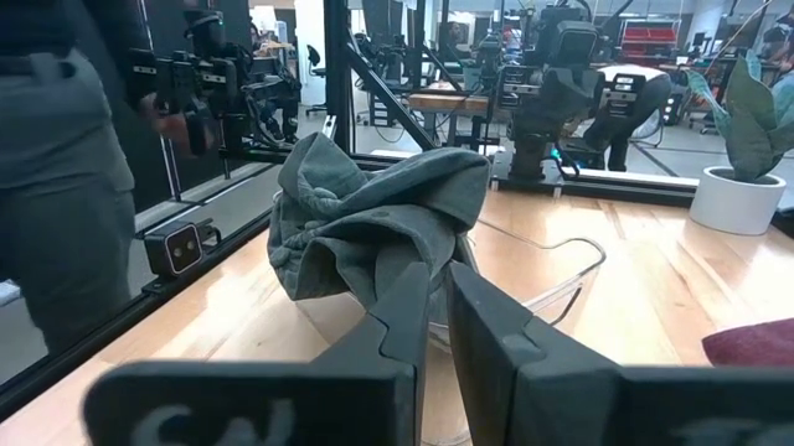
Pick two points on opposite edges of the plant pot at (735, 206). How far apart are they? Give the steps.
Physical span ≈ 8.0 cm
Edge pixels: (729, 232), (742, 182)
Span in the image = √((742 - 729)² + (232 - 182)²) = 52 px
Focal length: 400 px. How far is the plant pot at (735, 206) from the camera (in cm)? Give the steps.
Depth = focal length · physical span / span in the image = 400 · 8.0 / 52 = 61.5 cm
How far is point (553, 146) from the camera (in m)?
0.714
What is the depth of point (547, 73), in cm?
53.3
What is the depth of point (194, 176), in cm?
342.7
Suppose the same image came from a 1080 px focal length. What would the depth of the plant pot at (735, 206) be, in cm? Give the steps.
Depth = focal length · physical span / span in the image = 1080 · 8.0 / 52 = 166.2 cm
